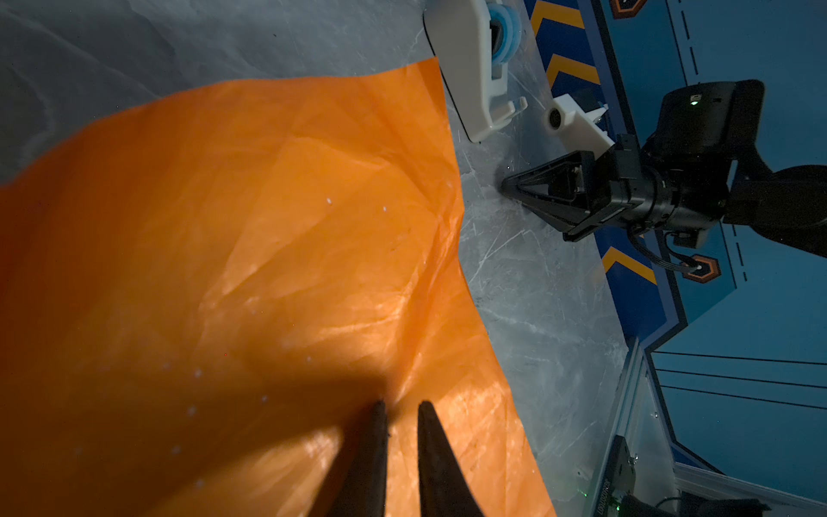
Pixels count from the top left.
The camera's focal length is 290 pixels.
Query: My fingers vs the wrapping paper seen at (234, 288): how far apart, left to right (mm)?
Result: 40 left
